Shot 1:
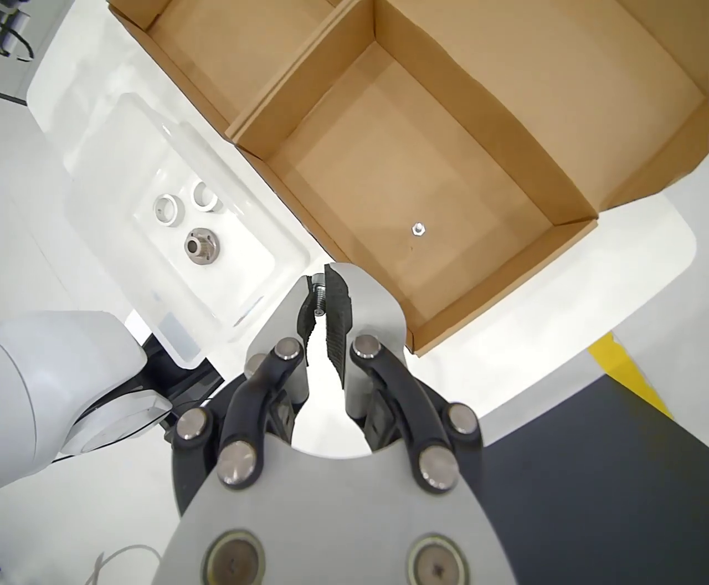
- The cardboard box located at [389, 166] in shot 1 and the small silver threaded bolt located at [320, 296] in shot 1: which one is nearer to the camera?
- the small silver threaded bolt
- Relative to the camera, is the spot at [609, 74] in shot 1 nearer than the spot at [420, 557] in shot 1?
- no
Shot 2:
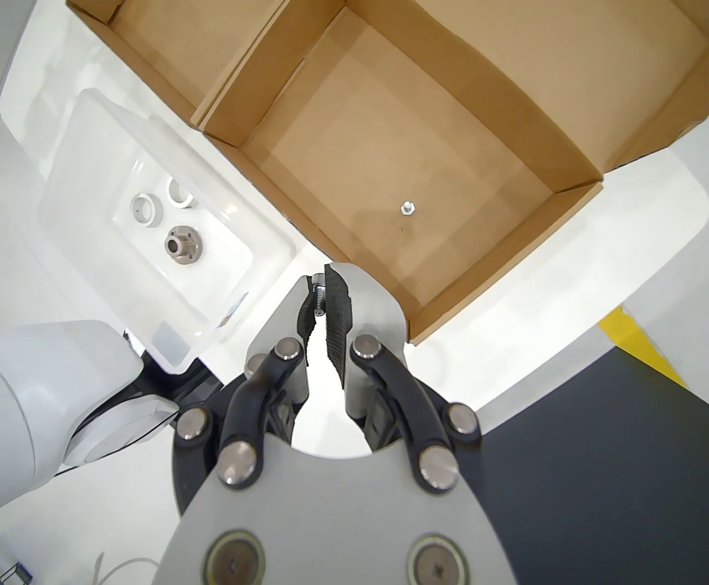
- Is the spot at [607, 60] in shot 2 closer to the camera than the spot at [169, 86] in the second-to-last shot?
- yes
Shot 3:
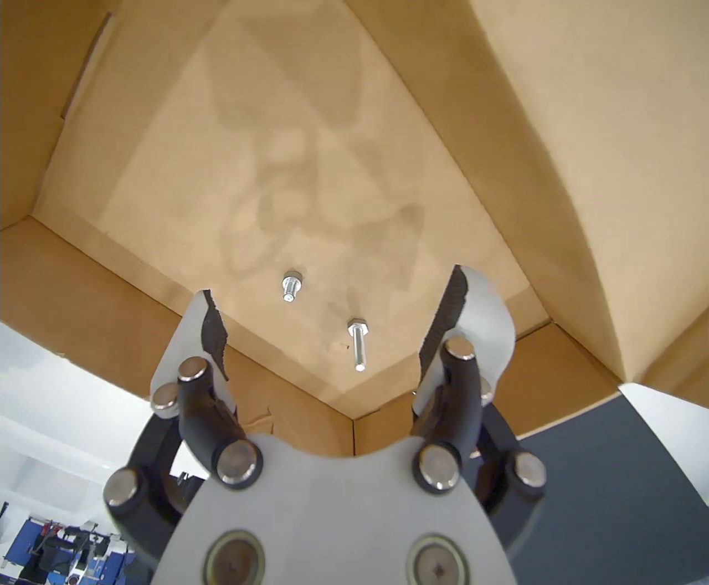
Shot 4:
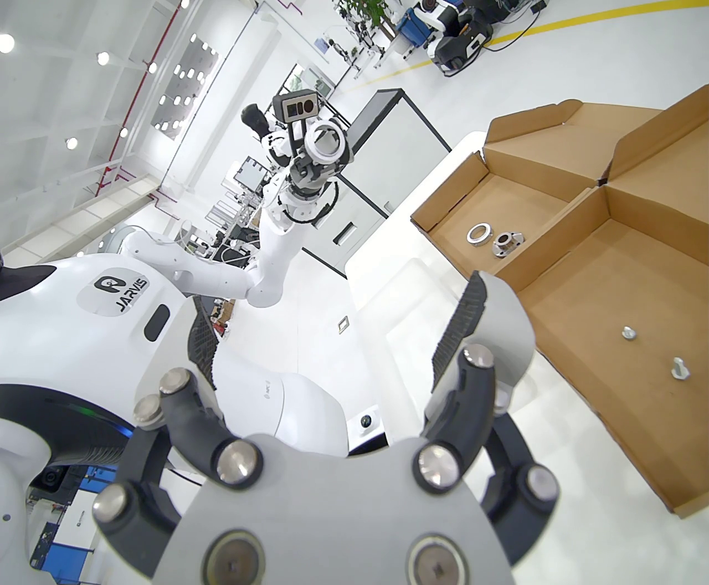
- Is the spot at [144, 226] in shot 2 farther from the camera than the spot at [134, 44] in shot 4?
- no
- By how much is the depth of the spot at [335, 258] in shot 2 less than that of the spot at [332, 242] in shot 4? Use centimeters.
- 84.7 centimetres
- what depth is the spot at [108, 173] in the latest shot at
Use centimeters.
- 498.5 centimetres
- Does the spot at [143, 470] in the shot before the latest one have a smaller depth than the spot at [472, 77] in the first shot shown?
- yes
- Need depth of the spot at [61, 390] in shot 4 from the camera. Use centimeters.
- 26.2 centimetres
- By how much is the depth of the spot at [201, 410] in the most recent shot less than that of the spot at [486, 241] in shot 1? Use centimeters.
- 23.6 centimetres
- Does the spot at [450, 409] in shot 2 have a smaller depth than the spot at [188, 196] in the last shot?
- yes
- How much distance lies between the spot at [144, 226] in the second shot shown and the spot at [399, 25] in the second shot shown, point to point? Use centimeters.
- 40.8 centimetres
